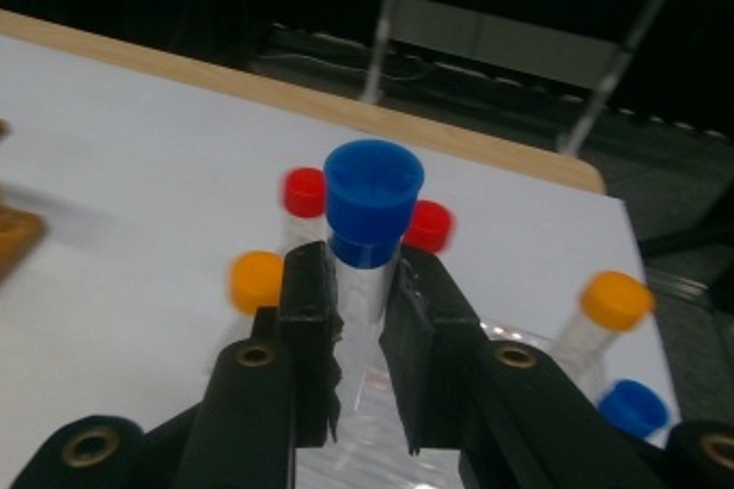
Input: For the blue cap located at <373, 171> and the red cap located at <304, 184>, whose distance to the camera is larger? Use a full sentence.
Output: In this photo, of the blue cap located at <373, 171> and the red cap located at <304, 184>, the more distant one is the red cap.
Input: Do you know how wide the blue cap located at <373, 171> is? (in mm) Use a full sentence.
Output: The width across the blue cap located at <373, 171> works out to 13 millimetres.
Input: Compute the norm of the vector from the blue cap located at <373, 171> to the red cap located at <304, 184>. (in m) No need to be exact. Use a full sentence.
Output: The Euclidean distance from the blue cap located at <373, 171> to the red cap located at <304, 184> measures 0.11 metres.
